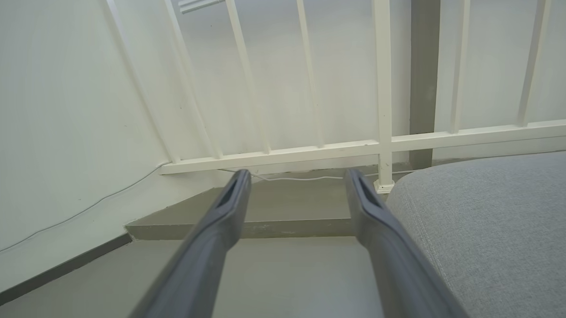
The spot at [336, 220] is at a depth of 723mm.
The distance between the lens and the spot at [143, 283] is 739mm.
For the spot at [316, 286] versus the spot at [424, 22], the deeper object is the spot at [424, 22].
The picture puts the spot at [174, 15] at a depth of 699mm.
